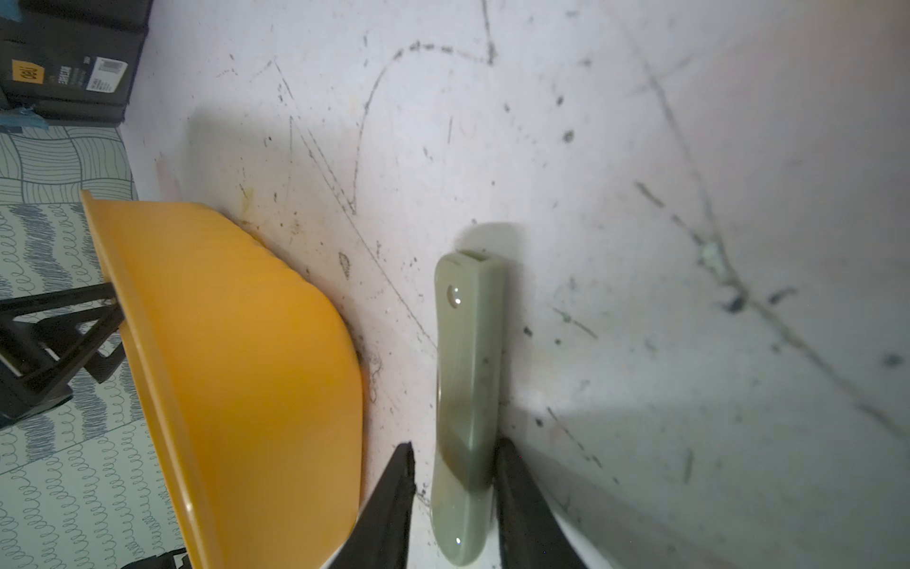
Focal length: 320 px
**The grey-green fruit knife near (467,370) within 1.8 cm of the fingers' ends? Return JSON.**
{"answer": false}

